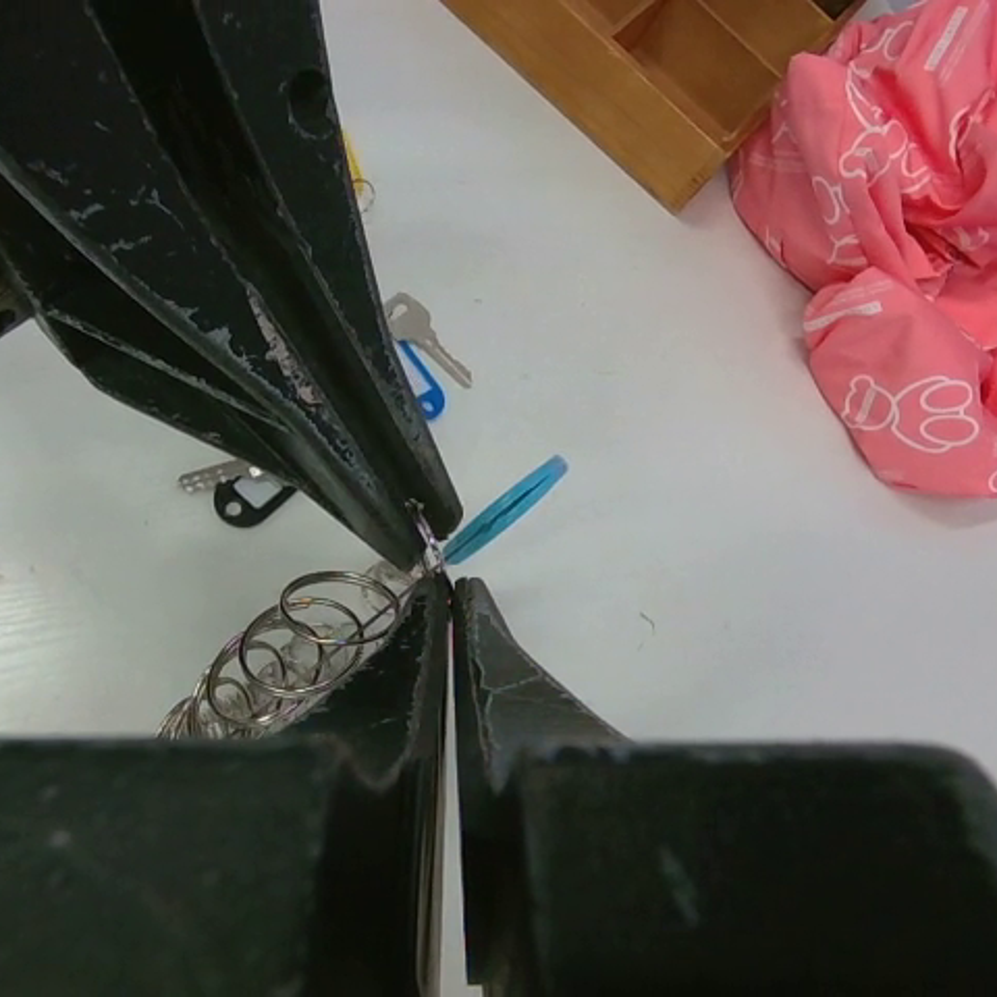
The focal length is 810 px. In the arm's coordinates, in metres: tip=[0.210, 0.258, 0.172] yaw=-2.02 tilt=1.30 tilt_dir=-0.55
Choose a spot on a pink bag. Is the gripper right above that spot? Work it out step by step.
Pink bag: pixel (931, 175)
Where the gripper would land: (293, 709)
Offset right in the image ≈ 0.308 m
Offset up in the image ≈ 0.289 m
Image right, in the arm's axes = (cos(yaw), sin(yaw)) = (cos(-2.02), sin(-2.02)) = (-0.434, -0.901)
Image up, in the arm's axes = (-sin(yaw), cos(yaw)) = (0.901, -0.434)
Move = offset right × image right + offset up × image up = 0.308 × (-0.434, -0.901) + 0.289 × (0.901, -0.434) = (0.127, -0.403) m
Target = tip + move = (0.210, 0.258) + (0.127, -0.403) = (0.337, -0.145) m
Distance to move = √(0.127² + (-0.403)²) = 0.423 m
Lined up (within 0.02 m)? 0.423 ≥ 0.02, so no
